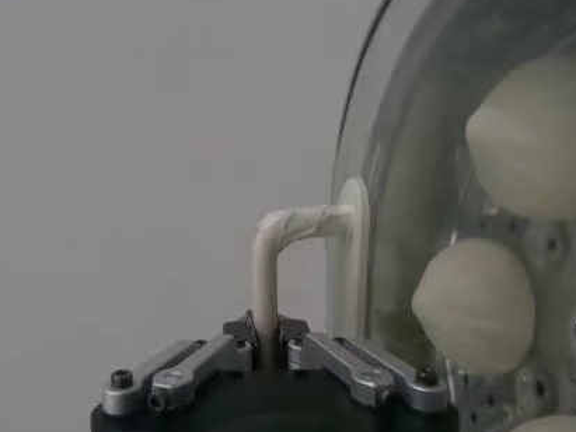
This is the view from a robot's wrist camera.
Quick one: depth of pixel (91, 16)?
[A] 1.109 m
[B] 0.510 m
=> [B] 0.510 m
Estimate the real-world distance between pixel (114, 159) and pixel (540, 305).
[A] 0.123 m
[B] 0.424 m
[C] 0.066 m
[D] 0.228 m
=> [B] 0.424 m
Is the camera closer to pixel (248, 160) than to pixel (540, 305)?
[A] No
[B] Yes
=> [A] No
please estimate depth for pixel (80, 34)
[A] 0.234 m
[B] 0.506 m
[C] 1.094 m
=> [B] 0.506 m
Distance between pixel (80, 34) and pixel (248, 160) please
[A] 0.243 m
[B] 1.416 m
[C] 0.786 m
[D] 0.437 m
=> [A] 0.243 m
